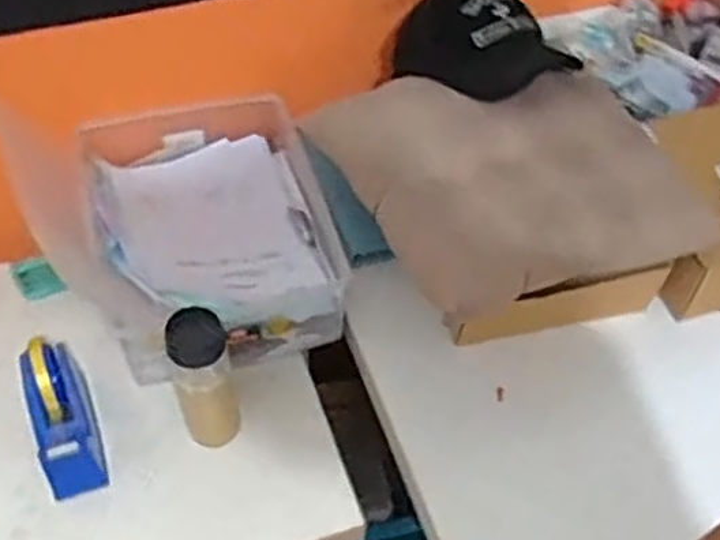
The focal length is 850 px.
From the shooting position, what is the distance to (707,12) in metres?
1.299

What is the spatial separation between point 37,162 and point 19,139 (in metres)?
0.029

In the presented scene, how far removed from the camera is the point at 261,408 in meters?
0.979

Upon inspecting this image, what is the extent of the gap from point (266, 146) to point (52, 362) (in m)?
0.437

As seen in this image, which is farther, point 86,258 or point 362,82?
point 362,82

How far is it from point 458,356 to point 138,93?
669 mm

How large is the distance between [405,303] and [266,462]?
261 mm

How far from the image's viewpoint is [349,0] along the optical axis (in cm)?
118.9

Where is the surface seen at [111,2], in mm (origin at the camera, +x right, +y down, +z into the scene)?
(-312, -332, 1121)

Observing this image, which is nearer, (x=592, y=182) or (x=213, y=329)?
(x=213, y=329)

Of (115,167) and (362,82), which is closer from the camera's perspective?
(115,167)

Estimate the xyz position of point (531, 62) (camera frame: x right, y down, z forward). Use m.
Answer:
(0.197, -0.236, 1.013)

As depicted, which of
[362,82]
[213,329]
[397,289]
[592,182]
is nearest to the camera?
[213,329]

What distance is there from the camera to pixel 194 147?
3.905 feet

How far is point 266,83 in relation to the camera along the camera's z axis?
4.336ft

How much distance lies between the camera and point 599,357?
1023 millimetres

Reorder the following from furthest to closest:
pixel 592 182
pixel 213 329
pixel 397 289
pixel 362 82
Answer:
1. pixel 362 82
2. pixel 397 289
3. pixel 592 182
4. pixel 213 329

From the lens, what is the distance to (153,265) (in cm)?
102.5

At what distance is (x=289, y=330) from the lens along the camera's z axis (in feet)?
3.293

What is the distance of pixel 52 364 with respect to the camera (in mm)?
927

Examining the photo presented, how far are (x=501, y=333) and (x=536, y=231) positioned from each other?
18.2cm

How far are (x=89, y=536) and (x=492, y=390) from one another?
1.581ft

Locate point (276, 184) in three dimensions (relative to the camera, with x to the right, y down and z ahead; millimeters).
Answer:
(-117, -117, 1217)
